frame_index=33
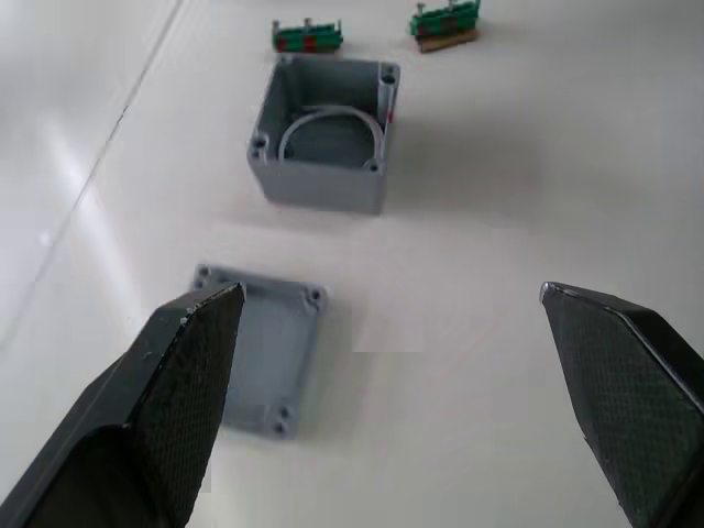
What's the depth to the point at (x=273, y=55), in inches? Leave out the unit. 12
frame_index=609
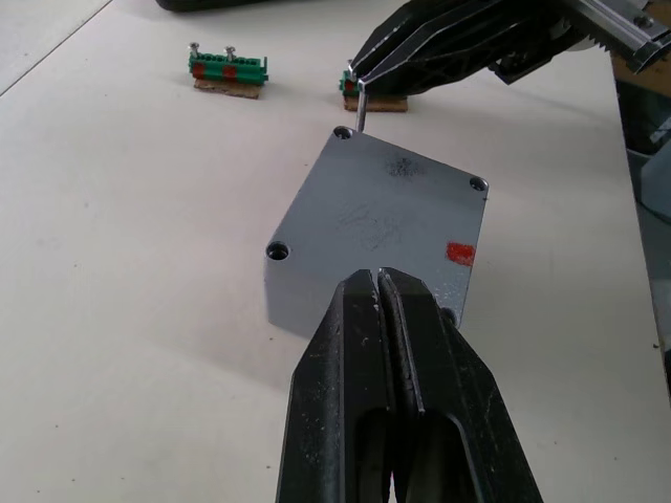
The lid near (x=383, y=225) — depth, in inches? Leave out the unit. 6
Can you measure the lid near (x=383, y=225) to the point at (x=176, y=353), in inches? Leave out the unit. 4
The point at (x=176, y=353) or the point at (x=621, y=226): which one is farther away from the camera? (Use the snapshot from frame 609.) point at (x=621, y=226)
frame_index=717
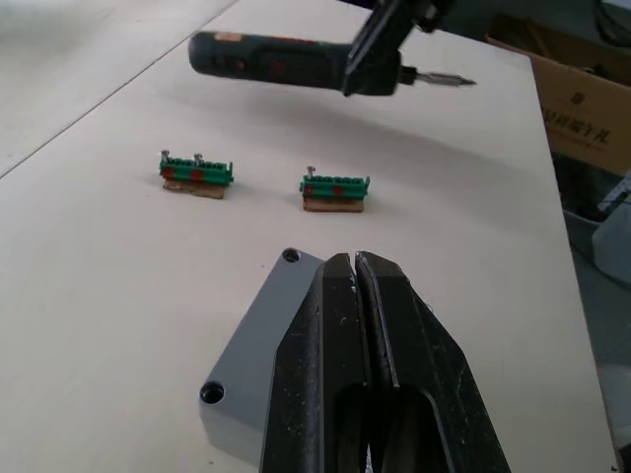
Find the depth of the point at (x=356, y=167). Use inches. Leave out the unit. 12
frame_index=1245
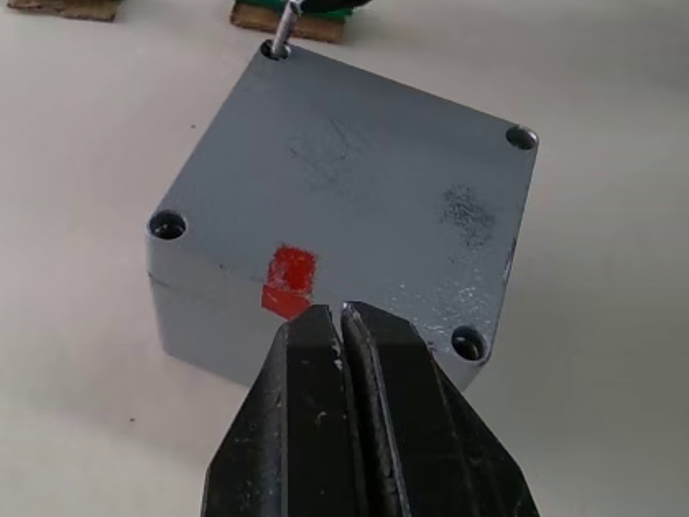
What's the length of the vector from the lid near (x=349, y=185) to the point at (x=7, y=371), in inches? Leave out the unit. 4
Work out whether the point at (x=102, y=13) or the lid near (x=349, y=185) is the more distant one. point at (x=102, y=13)
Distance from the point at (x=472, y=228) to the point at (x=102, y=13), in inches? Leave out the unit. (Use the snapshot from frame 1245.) 7
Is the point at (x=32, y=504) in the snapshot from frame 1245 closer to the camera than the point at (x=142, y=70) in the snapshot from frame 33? yes
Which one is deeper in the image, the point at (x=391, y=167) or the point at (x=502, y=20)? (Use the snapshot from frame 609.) point at (x=391, y=167)
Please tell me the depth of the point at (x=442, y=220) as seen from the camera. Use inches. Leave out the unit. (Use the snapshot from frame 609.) 6
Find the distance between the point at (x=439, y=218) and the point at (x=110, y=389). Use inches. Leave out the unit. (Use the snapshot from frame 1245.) 4
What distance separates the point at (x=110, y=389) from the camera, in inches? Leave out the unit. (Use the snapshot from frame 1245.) 7
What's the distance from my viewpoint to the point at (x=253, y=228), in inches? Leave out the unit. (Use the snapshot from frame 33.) 10
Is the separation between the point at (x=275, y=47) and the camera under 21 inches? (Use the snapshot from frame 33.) yes
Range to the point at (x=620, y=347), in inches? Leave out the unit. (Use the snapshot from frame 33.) 3
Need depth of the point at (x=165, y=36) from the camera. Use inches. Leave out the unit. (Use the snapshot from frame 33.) 13
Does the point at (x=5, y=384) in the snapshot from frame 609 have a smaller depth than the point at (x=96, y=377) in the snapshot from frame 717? yes
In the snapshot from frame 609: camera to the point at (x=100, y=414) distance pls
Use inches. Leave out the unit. 6
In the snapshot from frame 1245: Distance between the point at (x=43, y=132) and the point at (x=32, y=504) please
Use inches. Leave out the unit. 5
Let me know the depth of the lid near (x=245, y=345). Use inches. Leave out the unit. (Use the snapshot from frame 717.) 6
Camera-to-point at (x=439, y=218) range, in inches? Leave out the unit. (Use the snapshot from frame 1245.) 6
